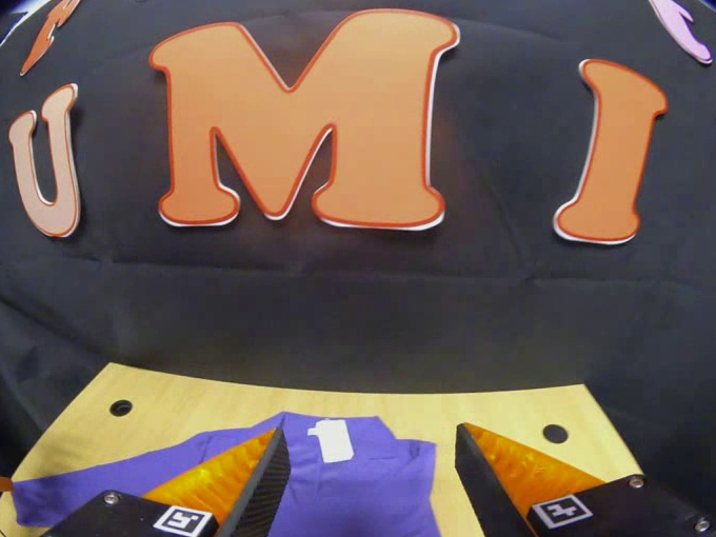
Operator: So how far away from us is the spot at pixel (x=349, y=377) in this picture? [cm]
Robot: 59.0 cm
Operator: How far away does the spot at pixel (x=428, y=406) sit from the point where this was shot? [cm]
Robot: 59.1 cm
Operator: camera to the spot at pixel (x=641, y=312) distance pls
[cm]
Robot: 46.0 cm
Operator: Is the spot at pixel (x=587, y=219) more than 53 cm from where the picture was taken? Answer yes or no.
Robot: No
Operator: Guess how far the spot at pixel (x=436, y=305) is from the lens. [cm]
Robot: 47.6 cm
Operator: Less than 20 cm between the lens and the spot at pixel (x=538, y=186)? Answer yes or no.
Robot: No
